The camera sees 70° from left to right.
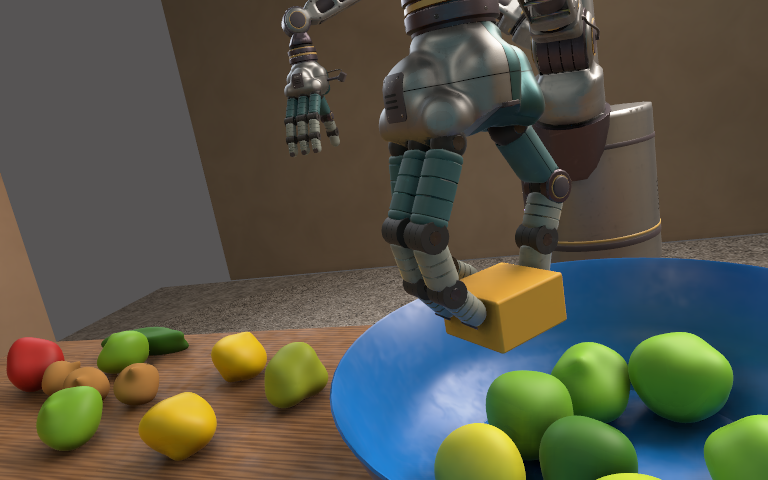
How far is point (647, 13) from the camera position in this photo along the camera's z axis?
147.74 inches

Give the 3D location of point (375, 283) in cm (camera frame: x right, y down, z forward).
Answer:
(-6.8, 34.9, 437.5)

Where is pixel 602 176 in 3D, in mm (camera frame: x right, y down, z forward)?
(536, -156, 1338)

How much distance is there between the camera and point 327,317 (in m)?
3.80

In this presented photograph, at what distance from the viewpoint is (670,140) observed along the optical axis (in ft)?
12.85

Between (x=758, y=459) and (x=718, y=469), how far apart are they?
41mm

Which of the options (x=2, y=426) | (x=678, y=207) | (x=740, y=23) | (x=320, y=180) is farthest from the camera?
(x=320, y=180)

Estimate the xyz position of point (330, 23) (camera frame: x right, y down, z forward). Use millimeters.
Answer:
(-430, -1742, 4386)

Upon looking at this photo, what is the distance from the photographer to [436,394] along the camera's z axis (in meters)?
0.84

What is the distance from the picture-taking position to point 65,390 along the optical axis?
1005 millimetres

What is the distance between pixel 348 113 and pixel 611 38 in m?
2.06

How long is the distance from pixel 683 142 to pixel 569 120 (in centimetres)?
314.9

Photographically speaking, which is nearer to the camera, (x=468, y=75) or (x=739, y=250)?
(x=468, y=75)

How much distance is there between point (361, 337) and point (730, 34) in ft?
13.15

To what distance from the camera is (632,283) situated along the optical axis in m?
0.90

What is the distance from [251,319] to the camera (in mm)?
4044

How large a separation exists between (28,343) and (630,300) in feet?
4.23

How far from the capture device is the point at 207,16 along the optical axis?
183.73 inches

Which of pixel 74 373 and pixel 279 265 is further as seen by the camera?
pixel 279 265

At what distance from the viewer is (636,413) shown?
0.78m

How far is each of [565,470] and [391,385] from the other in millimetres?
269

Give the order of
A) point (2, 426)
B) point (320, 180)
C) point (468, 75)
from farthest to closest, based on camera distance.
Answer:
1. point (320, 180)
2. point (2, 426)
3. point (468, 75)
